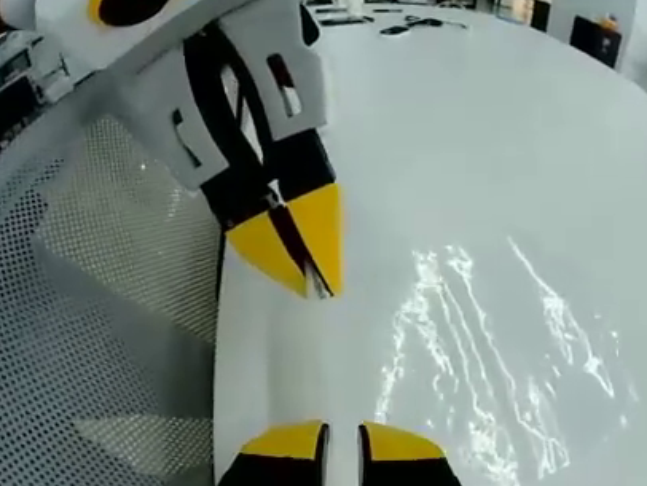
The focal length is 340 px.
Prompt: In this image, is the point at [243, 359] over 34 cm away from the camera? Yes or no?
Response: No

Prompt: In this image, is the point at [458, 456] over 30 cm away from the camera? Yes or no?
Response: No

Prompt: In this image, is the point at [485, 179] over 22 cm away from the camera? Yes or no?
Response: Yes

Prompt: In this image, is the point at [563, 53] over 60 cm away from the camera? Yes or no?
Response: Yes

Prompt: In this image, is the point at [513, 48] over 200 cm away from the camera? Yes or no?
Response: No

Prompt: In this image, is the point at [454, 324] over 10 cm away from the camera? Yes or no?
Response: Yes

